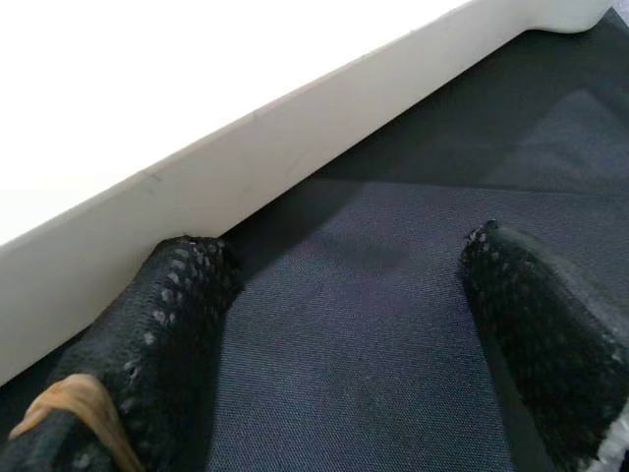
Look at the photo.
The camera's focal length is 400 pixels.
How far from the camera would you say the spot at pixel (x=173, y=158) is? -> 7.3 cm
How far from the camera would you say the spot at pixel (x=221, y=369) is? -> 8.4 cm
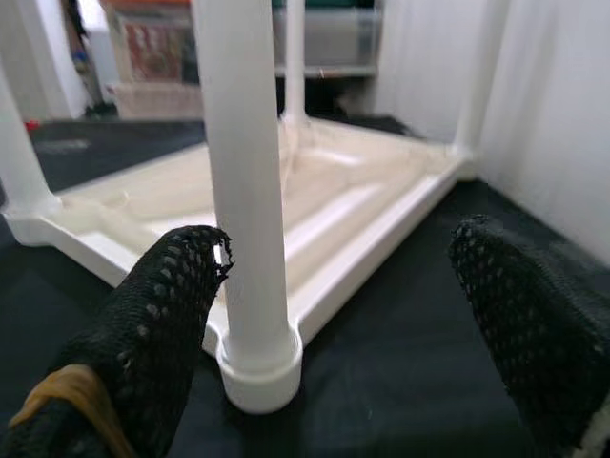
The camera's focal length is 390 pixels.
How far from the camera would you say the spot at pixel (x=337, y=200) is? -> 45.9 cm
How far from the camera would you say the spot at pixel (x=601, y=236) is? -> 36.7 cm
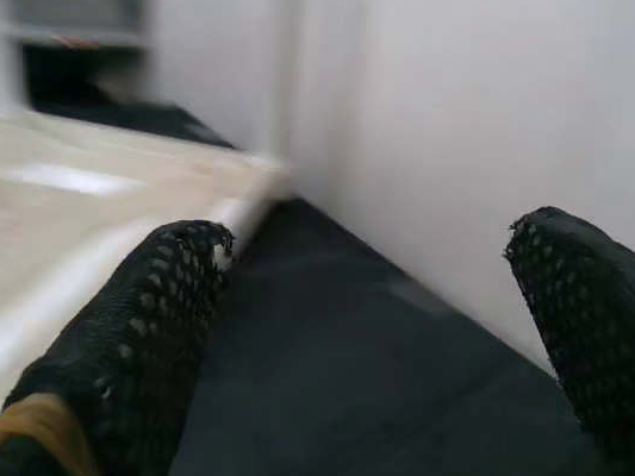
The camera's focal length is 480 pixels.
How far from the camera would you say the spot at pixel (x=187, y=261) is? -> 8.1 cm
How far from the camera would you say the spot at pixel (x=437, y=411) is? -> 28.9 cm
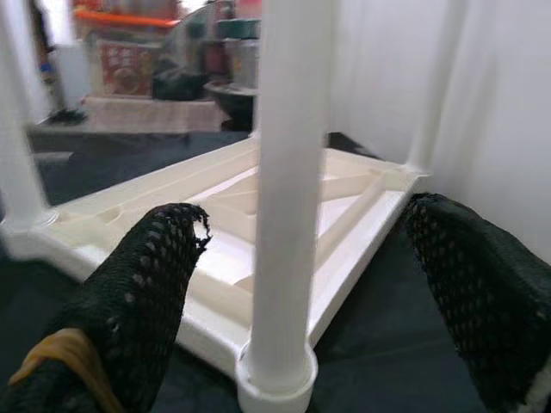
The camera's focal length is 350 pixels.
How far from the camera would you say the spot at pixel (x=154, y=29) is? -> 111.3 cm
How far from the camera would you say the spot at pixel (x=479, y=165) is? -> 47.3 cm
